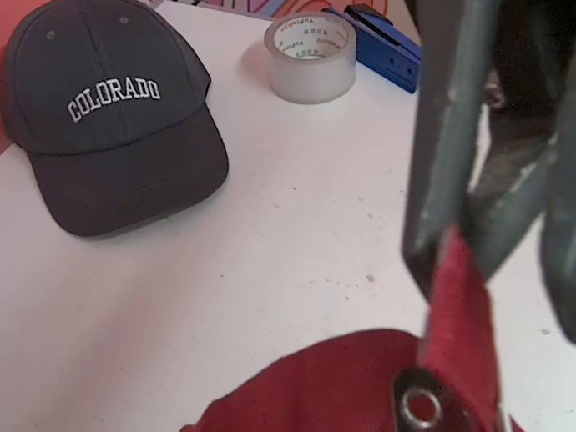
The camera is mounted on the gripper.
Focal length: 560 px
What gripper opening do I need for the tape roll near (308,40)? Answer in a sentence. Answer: I'd put it at 3.5 inches.
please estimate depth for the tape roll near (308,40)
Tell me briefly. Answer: About 24.3 inches from the camera.
